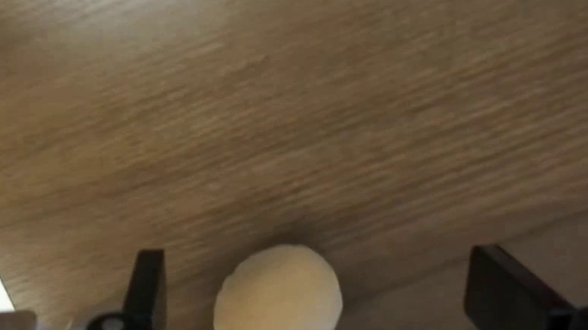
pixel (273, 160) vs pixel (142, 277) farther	Pixel (273, 160)
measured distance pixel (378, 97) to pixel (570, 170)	84 millimeters
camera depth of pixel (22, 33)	228 millimeters
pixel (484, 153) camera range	242 millimeters
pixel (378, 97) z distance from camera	236 millimeters
